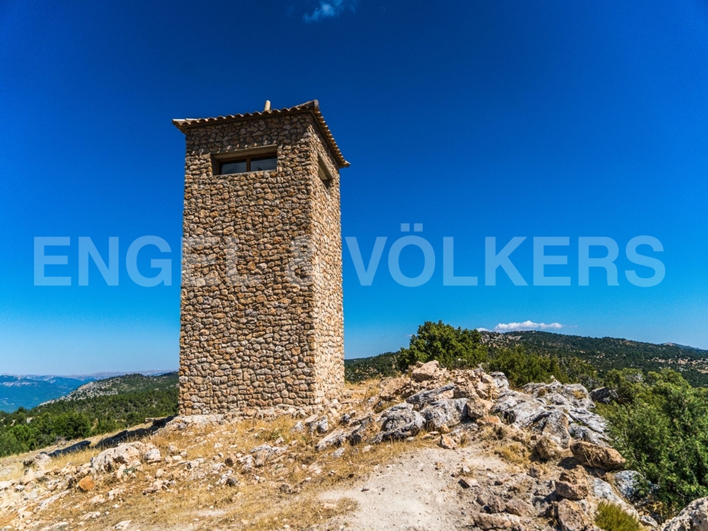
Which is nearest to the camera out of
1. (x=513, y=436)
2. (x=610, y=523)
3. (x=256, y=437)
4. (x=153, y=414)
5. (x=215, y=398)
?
(x=610, y=523)

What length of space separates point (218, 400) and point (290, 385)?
192 cm

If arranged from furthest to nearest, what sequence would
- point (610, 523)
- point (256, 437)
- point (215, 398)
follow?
point (215, 398)
point (256, 437)
point (610, 523)

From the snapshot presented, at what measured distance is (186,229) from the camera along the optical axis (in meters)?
11.0

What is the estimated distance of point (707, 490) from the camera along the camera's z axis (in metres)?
4.56

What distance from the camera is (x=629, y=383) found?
445 inches

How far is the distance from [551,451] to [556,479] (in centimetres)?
86

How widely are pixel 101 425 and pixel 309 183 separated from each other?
28935 mm

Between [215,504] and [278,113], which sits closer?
[215,504]

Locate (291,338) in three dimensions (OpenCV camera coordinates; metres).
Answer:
(-1.58, 1.85, 10.12)

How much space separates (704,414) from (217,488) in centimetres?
737

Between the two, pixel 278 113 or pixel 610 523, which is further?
pixel 278 113

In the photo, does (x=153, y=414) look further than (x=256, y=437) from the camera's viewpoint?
Yes

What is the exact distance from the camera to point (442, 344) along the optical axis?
2148 cm

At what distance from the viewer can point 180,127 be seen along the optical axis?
11281 millimetres

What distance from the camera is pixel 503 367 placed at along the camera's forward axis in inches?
610

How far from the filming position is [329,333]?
11430 mm

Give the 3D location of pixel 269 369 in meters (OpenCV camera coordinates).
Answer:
(-2.13, 2.61, 10.07)

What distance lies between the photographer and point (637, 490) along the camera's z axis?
4.86m

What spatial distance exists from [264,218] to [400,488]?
7.55m

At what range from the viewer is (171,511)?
5.75m

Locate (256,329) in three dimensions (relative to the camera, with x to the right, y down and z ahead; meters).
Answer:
(-2.51, 1.66, 10.30)

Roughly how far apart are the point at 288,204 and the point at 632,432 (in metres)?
8.58
